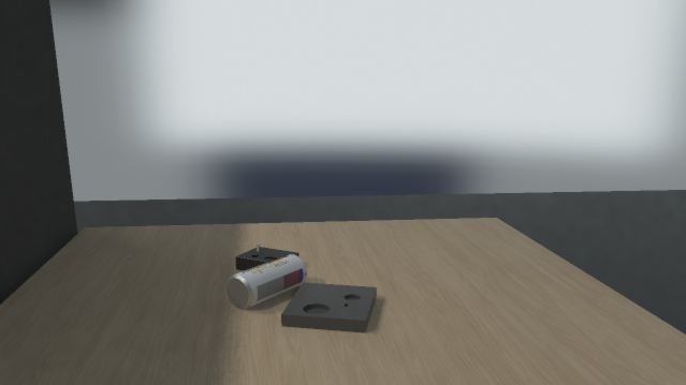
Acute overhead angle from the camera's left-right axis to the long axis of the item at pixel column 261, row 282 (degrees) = 54
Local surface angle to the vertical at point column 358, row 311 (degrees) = 90
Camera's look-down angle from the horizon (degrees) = 11
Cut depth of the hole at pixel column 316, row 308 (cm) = 0.7
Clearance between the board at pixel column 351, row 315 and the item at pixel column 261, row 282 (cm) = 0.9
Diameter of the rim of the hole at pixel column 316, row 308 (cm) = 3.8
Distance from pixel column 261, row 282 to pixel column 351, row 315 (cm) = 15.3
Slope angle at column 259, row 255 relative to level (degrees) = 3
